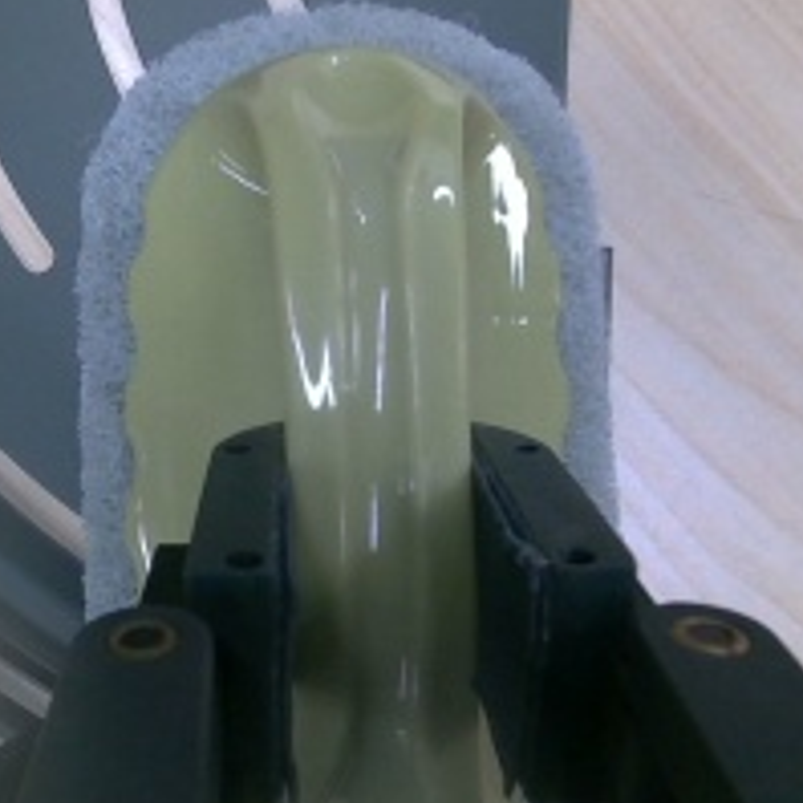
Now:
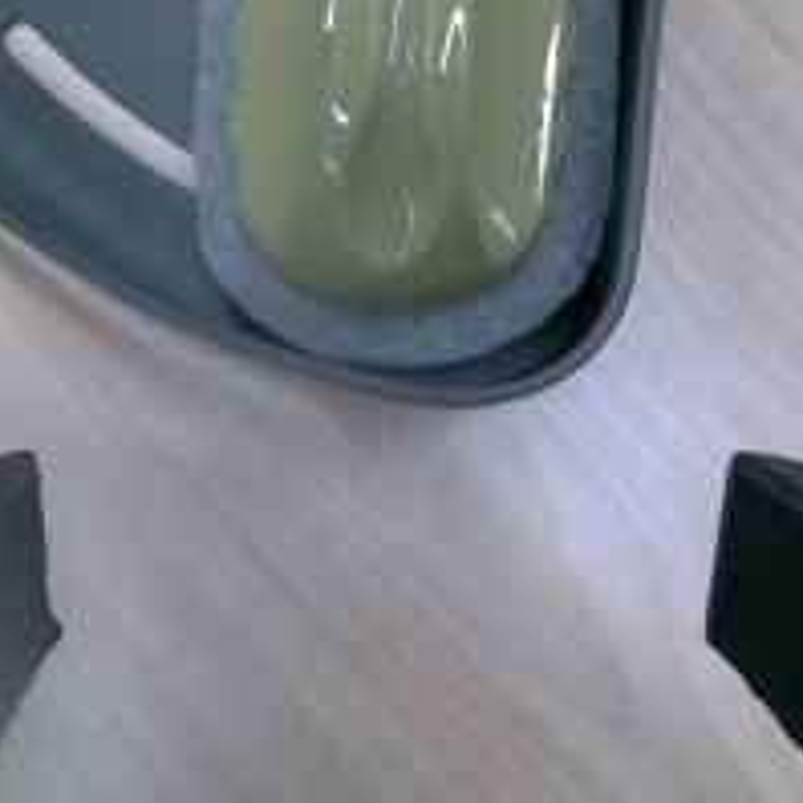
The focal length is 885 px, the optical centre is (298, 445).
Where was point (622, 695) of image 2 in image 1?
out of view
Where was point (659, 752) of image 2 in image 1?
out of view
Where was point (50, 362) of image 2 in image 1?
hidden
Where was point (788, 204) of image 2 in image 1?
[717, 602]
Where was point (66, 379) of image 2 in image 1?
hidden
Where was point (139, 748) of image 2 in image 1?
out of view
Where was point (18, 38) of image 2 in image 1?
out of view
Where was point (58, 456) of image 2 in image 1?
out of view
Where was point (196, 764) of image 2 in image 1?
out of view
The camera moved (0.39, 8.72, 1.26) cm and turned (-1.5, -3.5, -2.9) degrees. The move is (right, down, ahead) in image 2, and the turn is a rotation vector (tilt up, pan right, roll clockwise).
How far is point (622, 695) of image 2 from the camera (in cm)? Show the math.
In image 1: out of view, so can't triangulate
Depth ≈ 18.9 cm
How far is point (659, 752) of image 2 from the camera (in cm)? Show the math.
In image 1: out of view, so can't triangulate
Depth ≈ 18.9 cm
